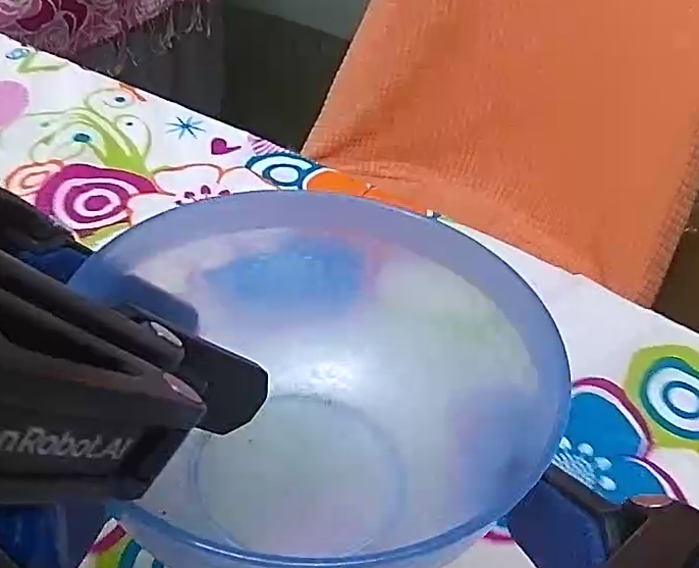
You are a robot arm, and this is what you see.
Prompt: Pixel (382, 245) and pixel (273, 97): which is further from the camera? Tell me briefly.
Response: Pixel (273, 97) lies farther out.

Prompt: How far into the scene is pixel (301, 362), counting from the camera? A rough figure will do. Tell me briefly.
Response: Depth: 171mm.

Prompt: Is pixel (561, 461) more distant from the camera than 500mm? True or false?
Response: False

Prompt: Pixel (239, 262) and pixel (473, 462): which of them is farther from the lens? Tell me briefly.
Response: The more distant is pixel (239, 262).

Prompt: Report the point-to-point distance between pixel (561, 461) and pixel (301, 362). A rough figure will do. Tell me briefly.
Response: I'd say 123mm.

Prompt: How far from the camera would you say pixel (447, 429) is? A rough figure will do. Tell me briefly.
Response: Estimated at 155mm.

